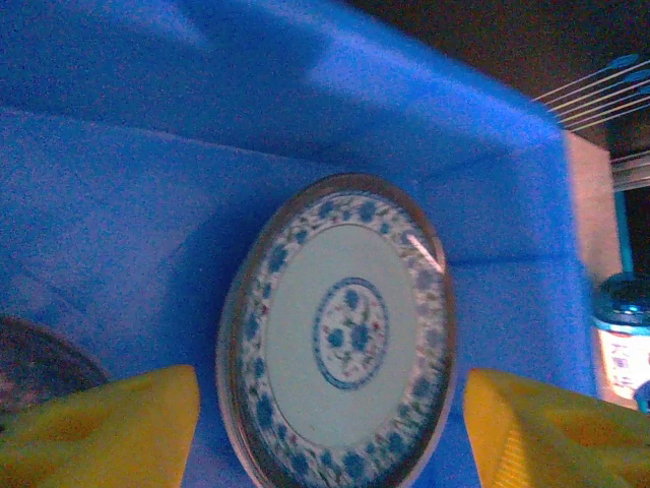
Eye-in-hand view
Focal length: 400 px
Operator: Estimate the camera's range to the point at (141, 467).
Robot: 0.068 m.
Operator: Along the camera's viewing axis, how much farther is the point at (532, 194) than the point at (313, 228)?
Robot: 0.035 m.
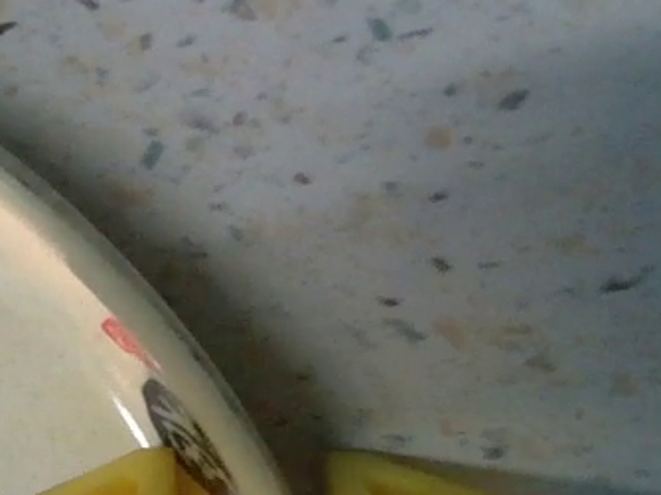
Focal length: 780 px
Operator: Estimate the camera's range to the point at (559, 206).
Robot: 0.072 m.
